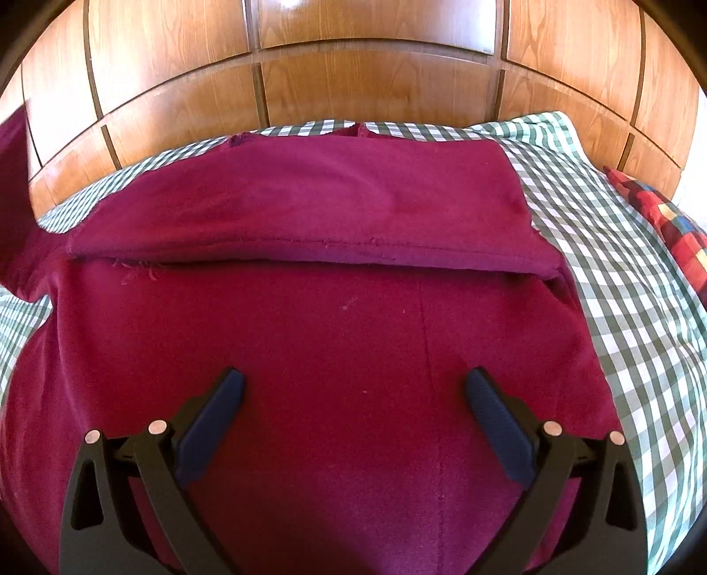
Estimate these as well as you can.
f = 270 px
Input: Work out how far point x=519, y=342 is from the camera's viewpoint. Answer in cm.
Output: around 10.6 cm
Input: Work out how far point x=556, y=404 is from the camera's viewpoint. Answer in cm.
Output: around 8.5 cm
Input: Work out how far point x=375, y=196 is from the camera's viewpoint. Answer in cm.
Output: around 15.2 cm
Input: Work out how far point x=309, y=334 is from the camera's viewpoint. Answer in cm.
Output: around 11.3 cm
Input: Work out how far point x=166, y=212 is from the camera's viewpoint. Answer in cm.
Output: around 15.3 cm
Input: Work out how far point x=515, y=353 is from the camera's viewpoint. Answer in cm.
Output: around 10.3 cm
